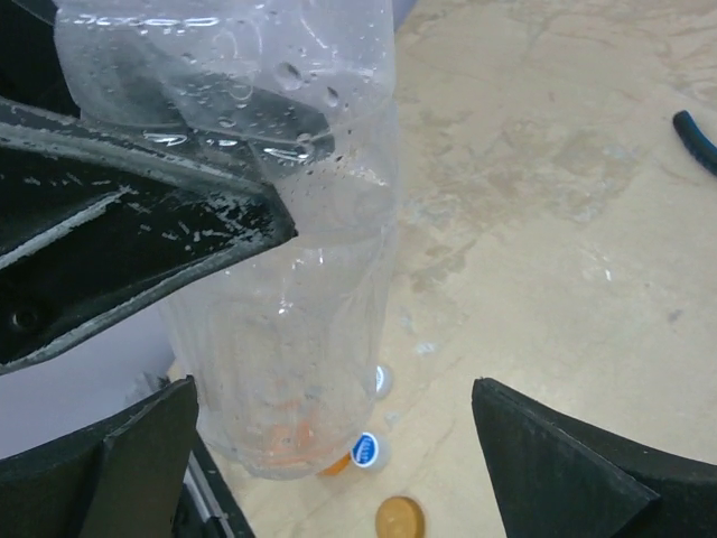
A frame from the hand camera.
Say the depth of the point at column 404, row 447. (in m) I'd say 0.414 m.
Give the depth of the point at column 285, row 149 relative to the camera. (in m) Roughly 0.097 m.
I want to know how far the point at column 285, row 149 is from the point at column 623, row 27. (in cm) About 48.3 cm, straight-line.
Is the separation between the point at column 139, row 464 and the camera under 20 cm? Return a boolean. True
